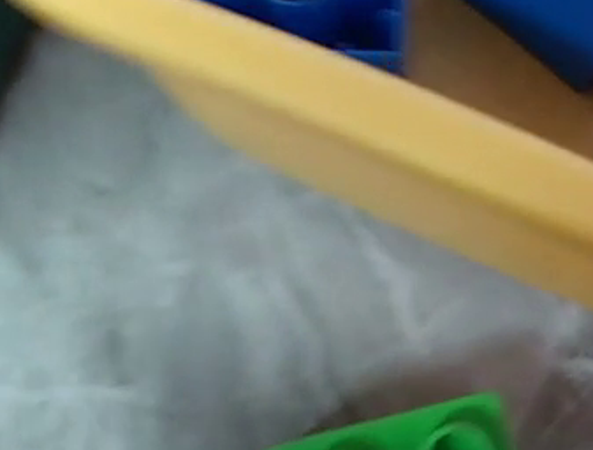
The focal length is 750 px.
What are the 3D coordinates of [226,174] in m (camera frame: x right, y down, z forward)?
(-0.012, -0.009, 0.127)

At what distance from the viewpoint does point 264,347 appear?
11.7cm

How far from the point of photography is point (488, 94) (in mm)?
120

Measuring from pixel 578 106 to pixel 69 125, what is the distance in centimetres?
9.1

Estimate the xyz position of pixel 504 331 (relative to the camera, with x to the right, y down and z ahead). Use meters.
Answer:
(0.032, 0.016, 0.112)

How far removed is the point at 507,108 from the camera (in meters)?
0.12

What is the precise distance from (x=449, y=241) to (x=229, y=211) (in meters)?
0.04

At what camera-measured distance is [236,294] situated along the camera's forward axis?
0.12 meters

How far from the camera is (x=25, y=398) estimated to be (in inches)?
4.76

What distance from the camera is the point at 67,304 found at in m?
0.12

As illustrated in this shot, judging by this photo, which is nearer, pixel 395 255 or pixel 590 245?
pixel 590 245

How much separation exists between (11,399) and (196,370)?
0.04 m

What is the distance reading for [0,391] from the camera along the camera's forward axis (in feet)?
0.40

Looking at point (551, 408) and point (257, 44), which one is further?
point (551, 408)

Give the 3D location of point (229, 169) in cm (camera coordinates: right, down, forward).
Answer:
(-1.2, -1.0, 12.7)

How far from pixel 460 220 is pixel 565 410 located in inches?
1.53

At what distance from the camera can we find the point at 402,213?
108 millimetres

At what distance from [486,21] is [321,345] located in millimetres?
62

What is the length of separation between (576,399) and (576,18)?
5.9 centimetres

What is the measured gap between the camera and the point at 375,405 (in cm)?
11.2

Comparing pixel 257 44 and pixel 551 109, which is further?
pixel 551 109
